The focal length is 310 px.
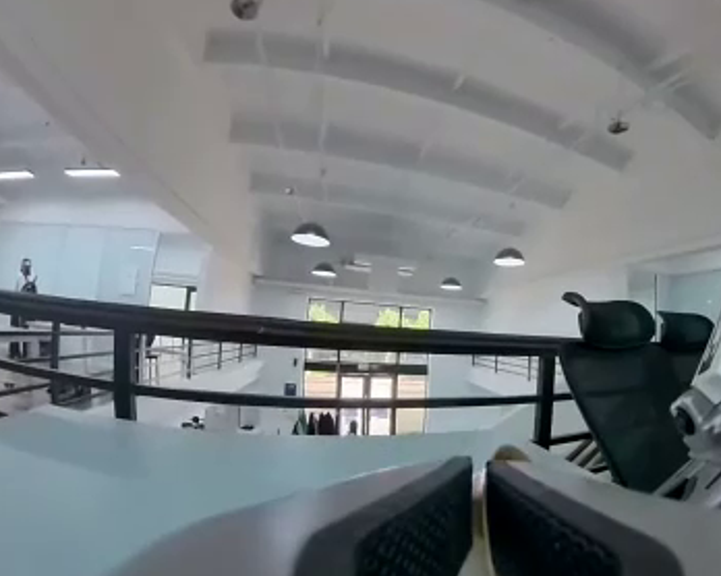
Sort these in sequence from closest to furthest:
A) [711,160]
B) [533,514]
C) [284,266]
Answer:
[533,514] < [711,160] < [284,266]

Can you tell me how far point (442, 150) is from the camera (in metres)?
4.081

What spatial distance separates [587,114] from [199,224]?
507.7cm

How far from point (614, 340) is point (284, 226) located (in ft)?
20.525

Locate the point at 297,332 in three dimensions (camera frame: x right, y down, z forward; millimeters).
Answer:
(-173, 118, 884)

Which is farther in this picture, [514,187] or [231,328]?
[514,187]

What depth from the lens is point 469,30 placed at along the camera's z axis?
224.5 centimetres

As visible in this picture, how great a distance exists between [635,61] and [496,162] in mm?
2364

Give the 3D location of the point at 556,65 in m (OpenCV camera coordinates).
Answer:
(1.660, -2.217, 2.254)

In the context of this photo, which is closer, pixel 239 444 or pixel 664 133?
pixel 239 444

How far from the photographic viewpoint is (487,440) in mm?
630

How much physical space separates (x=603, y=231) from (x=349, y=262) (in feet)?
15.528

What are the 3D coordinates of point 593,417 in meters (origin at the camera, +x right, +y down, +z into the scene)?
(0.411, 0.244, 0.433)

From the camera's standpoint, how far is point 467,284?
6.531 meters

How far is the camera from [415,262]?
20.958 feet

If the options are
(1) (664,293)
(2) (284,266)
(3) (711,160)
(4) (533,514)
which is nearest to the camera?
(4) (533,514)

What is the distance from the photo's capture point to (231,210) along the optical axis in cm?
516.0

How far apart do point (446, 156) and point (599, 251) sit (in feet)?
9.005

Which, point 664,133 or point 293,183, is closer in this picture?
point 664,133

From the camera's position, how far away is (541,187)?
422.8 cm

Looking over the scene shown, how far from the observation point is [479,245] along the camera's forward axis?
5.835 metres

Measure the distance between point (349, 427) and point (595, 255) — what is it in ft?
20.913

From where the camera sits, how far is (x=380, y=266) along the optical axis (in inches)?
253.55
